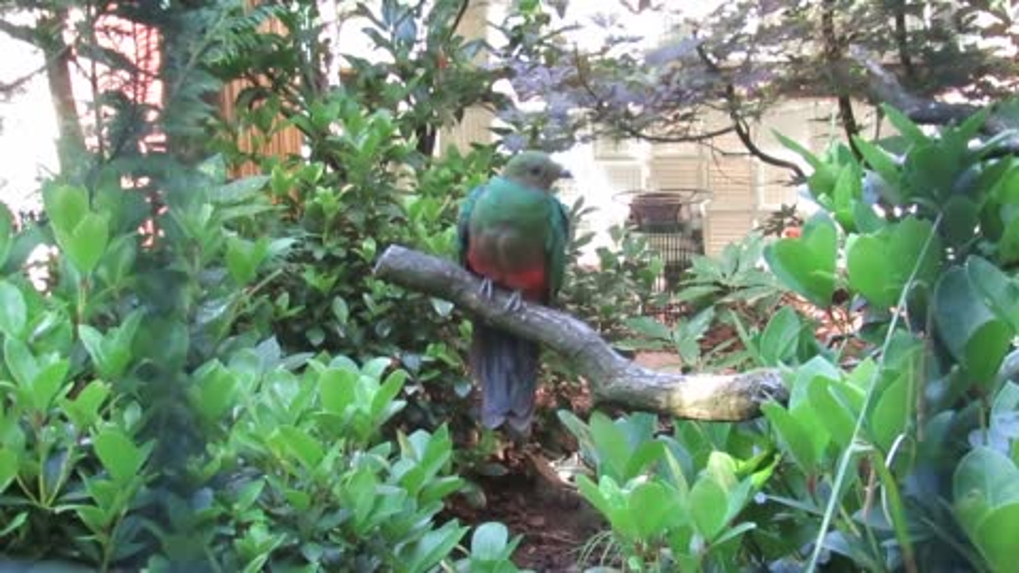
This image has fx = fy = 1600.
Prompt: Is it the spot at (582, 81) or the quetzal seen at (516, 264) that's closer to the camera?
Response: the quetzal seen at (516, 264)

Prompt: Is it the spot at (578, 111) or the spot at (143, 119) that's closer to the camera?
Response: the spot at (143, 119)

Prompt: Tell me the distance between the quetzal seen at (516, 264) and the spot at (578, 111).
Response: 1.6 ft

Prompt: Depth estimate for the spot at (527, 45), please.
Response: 8.0 ft

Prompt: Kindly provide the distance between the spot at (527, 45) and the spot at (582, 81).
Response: 0.6 ft

